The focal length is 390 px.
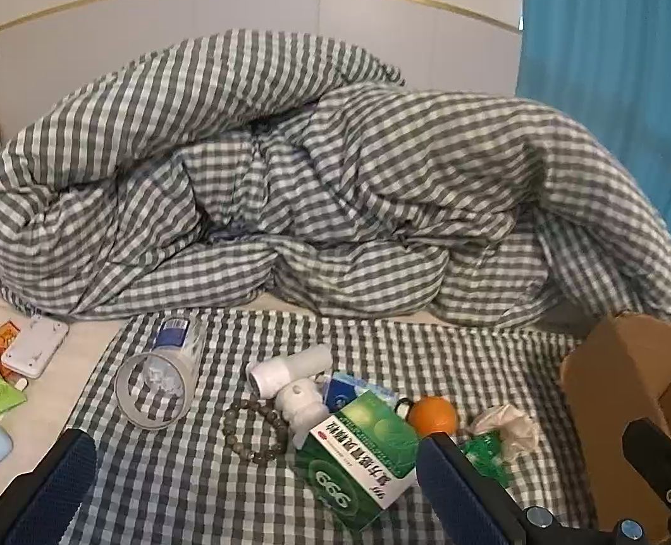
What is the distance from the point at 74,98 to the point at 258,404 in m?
0.41

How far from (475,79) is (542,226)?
0.95m

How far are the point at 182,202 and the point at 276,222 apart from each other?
5.26 inches

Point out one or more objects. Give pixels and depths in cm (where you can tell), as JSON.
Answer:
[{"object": "bunched checked duvet", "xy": [302, 194], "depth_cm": 52.3}, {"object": "bead bracelet", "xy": [258, 431]}, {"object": "crumpled tissue", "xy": [508, 425], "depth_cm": 38.0}, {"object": "green medicine box", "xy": [356, 459], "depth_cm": 28.6}]

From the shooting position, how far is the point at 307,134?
51.2 centimetres

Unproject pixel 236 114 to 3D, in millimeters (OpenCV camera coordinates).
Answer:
(-116, -203, 455)

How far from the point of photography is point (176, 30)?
3.432ft

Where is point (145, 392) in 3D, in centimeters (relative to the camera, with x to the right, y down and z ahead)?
(-21.8, 13.7, 39.7)

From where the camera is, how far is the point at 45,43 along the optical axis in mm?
950

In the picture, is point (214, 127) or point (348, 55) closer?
point (214, 127)

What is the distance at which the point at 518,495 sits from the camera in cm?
34.5

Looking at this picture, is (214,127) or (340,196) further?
(340,196)

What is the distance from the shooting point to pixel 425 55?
1.18m

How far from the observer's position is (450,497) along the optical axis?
0.09 meters

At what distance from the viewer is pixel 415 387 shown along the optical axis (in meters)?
0.47

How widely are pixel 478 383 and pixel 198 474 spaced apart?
369 mm

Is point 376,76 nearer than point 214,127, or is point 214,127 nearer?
point 214,127

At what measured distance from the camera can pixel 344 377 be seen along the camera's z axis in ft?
1.33
